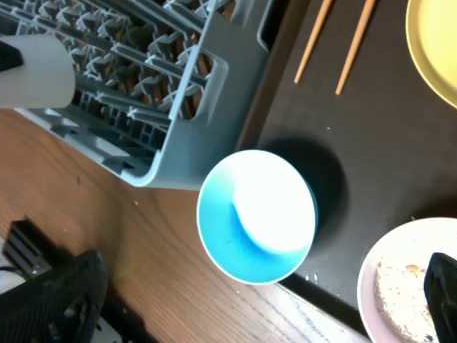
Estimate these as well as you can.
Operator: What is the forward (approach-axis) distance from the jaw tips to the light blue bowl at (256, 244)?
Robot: 198 millimetres
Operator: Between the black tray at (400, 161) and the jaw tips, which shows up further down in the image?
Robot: the jaw tips
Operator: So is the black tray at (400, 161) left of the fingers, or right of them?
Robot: right
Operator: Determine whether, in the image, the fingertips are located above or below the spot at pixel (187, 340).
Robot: above
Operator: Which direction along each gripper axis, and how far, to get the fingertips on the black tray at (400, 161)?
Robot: 119 millimetres to the right, 45 millimetres down and 184 millimetres forward
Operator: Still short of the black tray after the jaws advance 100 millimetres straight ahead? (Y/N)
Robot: Y
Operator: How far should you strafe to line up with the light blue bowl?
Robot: 6 millimetres to the left
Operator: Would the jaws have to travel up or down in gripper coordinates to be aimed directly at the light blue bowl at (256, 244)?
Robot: down
